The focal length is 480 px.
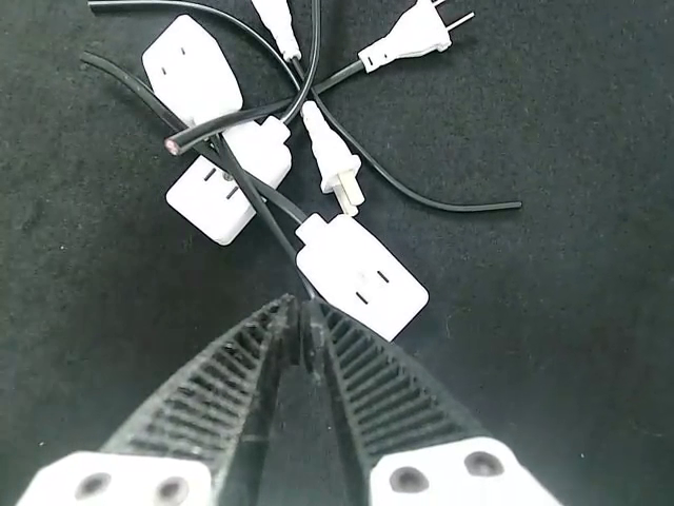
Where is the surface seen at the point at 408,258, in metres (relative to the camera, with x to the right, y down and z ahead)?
(0.033, 0.006, 0.206)

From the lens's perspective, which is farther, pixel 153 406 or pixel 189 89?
pixel 189 89

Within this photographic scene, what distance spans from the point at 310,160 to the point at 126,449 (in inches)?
5.98

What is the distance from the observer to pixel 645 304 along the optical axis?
20.2cm

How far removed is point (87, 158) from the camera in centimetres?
21.2

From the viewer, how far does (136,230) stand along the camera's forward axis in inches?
8.19

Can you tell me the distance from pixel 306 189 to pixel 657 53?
17.2 centimetres

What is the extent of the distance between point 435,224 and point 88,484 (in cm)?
16.5

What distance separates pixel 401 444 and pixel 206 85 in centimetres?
15.4

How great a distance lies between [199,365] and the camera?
0.332ft

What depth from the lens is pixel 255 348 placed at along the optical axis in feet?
0.36

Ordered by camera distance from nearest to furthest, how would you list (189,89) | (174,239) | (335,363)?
(335,363), (189,89), (174,239)

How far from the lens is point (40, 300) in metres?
0.20

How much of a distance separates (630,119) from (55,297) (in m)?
0.26

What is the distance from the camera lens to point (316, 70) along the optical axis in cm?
21.8

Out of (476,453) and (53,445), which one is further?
(53,445)

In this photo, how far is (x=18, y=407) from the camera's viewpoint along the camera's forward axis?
0.649ft

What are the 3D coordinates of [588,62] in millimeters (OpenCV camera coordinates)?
(117, -83, 218)

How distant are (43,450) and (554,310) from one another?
21.9 cm

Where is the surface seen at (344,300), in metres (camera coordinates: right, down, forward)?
(0.005, 0.021, 0.181)

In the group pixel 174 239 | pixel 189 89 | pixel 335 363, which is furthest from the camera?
pixel 174 239

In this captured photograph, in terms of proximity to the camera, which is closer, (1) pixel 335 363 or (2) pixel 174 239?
(1) pixel 335 363

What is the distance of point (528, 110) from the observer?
0.706ft
